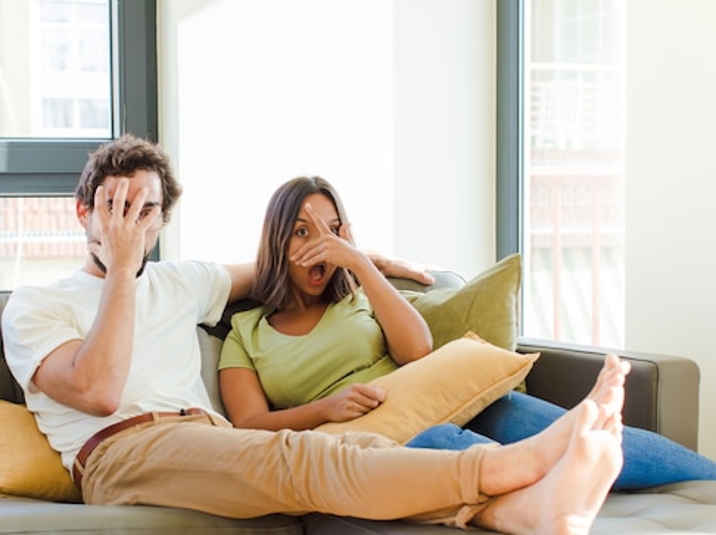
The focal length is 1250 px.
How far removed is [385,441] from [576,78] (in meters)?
1.90

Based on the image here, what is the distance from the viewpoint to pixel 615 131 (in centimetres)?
361

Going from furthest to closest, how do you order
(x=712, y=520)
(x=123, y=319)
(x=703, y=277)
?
(x=703, y=277) > (x=123, y=319) > (x=712, y=520)

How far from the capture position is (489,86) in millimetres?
4094

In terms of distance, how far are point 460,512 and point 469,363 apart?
0.62 metres

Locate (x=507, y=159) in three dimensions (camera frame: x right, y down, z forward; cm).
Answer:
(48, -35, 405)

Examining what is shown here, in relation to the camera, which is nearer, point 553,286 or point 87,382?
point 87,382

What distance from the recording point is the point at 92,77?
3.72 metres

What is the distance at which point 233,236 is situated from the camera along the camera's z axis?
3703 millimetres

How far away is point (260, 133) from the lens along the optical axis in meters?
3.73

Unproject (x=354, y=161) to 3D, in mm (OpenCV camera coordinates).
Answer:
(-11, -329, 3863)

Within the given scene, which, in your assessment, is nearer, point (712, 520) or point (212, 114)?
point (712, 520)

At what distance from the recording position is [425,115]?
157 inches

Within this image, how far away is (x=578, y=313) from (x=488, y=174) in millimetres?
595

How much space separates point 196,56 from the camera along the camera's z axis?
364 cm

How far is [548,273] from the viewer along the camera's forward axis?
3.91 meters

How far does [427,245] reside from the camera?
3.99m

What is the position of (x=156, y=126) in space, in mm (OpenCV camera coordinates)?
(-607, -427, 3756)

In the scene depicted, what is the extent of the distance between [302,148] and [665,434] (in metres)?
1.67

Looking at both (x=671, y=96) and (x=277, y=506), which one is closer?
(x=277, y=506)

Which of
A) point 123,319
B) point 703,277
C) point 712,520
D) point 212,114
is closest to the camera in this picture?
point 712,520

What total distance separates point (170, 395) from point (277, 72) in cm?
147

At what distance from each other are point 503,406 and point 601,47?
1.47 m
